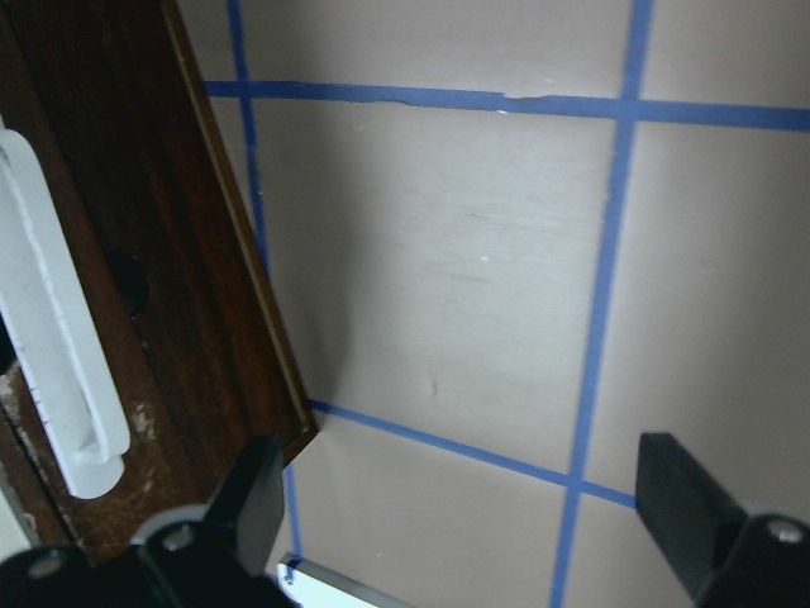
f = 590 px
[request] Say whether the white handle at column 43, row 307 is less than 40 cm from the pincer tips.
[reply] yep
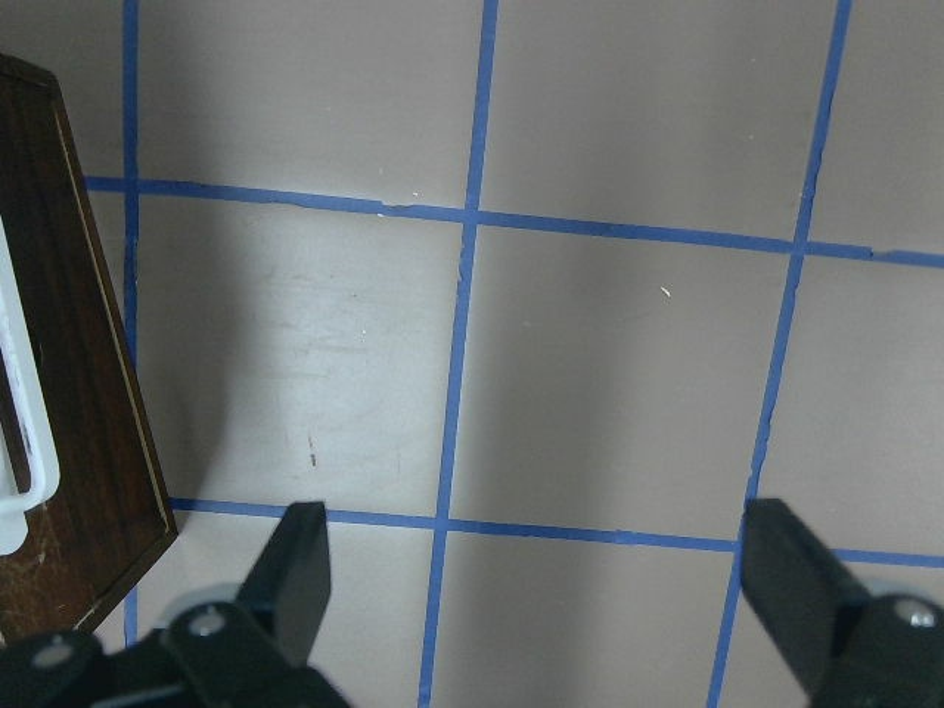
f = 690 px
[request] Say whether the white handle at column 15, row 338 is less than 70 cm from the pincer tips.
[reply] yep
